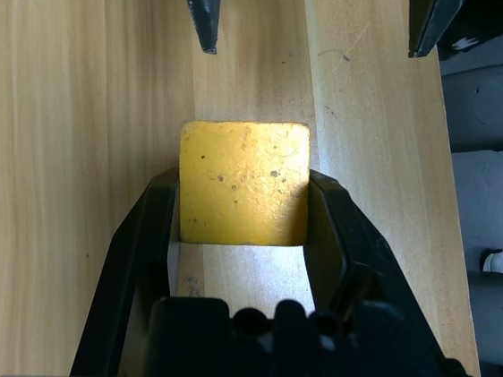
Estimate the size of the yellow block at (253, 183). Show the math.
Actual span ≈ 3.9 cm
Opposite edges: (180, 182), (307, 184)
Span in the image = √((307 - 180)² + (184 - 182)²) = 127 px
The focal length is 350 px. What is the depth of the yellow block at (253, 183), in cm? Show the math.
Distance = focal length · actual span / span in the image = 350 · 3.9 / 127 = 10.7 cm
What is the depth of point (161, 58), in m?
0.234
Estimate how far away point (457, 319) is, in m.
0.219
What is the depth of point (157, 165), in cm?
22.6
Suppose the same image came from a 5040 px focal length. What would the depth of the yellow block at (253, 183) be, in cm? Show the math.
Distance = focal length · actual span / span in the image = 5040 · 3.9 / 127 = 154.8 cm
